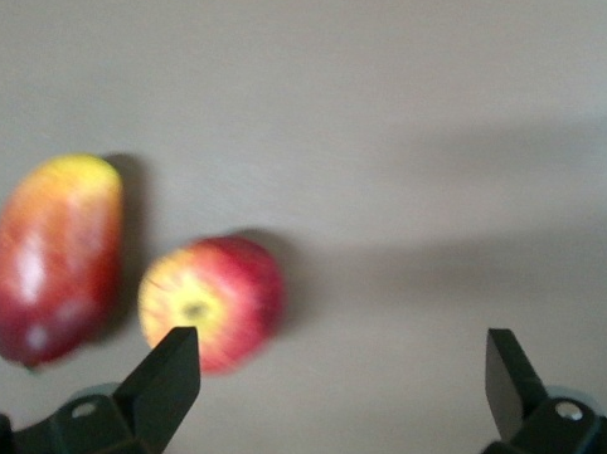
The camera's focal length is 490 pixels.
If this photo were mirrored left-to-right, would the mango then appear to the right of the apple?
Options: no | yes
yes
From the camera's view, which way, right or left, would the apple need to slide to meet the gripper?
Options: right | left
right
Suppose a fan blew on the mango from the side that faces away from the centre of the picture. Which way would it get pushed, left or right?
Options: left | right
right
